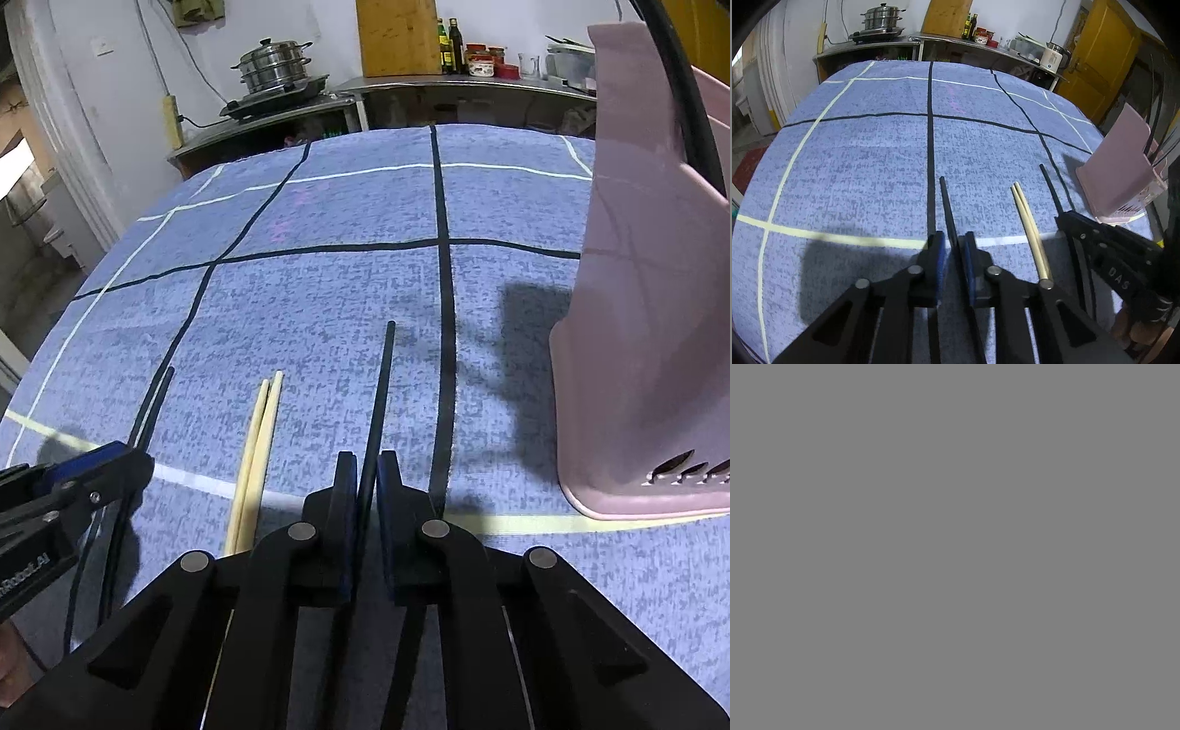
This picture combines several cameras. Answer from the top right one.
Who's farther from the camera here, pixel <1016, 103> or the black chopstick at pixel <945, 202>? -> pixel <1016, 103>
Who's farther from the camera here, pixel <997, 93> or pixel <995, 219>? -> pixel <997, 93>
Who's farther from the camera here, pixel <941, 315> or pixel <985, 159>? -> pixel <985, 159>
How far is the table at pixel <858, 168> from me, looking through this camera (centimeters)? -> 14.2 centimetres
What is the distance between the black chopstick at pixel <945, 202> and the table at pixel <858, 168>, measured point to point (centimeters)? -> 8.8 centimetres
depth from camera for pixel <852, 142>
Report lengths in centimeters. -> 15.6 centimetres
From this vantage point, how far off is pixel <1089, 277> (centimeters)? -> 12.2 centimetres
